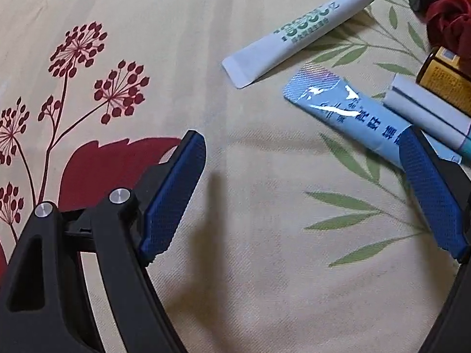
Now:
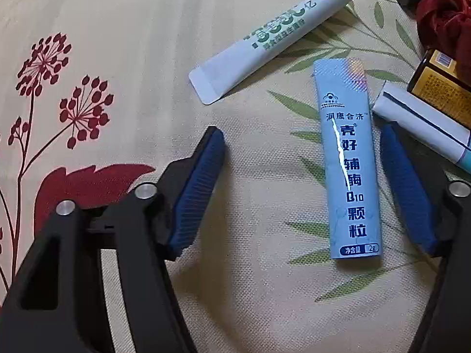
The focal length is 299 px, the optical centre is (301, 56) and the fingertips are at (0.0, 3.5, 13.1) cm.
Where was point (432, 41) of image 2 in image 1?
[439, 40]
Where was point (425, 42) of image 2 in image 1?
[433, 42]
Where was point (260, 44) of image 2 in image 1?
[289, 38]
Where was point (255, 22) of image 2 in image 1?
[283, 20]
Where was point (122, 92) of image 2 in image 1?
[157, 76]
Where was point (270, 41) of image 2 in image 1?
[298, 35]
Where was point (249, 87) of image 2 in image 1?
[278, 74]
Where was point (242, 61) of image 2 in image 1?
[272, 52]
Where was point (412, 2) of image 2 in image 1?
[423, 7]
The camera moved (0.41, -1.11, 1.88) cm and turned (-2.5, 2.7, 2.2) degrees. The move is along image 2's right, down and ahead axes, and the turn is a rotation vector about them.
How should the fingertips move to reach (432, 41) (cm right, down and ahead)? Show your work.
Same point in image 1: (439, 40)
Lens distortion: large, but it mostly cancels out here
With the camera's turn undone = (439, 40) rotated by (2.5, -2.7, -2.2) degrees = (422, 22)
Disparity in y = 22 - 41 = -19 px
Pixels from centre = 22 - 56 = -34 px
Depth = (focal length * move down - pixels from centre * move ahead) / disparity = (299 * (-1.11) - (-34) * 1.88) / (-19) = (-331.89 - (-63.92)) / (-19) = -267.97 / (-19) = 14.1 cm
Right of the camera ≈ 6.6 cm
Down from the camera ≈ -0.8 cm
Offset = (right, down, depth) - fingertips = (6.6, -0.8, 14.1) - (0.0, 3.5, 13.1) = (6.6, -4.3, 1.0) cm
Is that point where the fingertips would close? no
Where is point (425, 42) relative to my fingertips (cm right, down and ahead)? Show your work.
Same point in image 1: (433, 42)
Lens distortion: too large to triangulate
Depth ≈ 14.3 cm
Right of the camera ≈ 6.3 cm
Down from the camera ≈ -0.7 cm
Offset = (right, down, depth) - fingertips = (6.3, -0.7, 14.3) - (0.0, 3.5, 13.1) = (6.3, -4.2, 1.2) cm
Is that point where the fingertips would close? no
